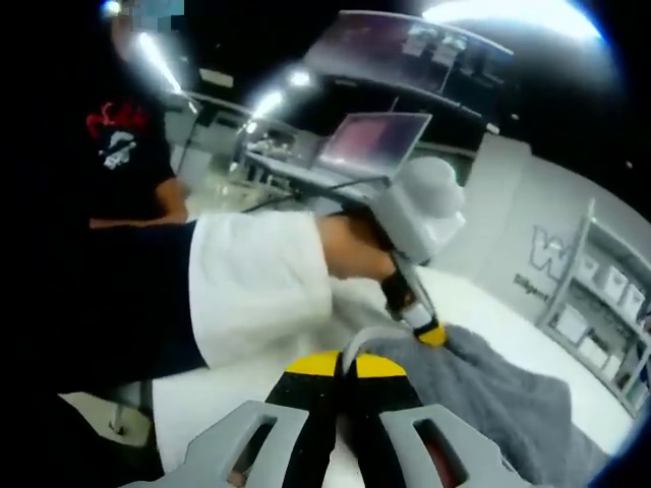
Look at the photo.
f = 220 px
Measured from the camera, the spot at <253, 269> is 12 cm away.
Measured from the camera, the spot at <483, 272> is 218 cm away.
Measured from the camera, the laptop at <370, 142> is 50 cm away.
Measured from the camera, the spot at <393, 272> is 17 cm away.
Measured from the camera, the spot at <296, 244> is 14 cm away.
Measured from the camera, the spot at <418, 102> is 42 cm away.
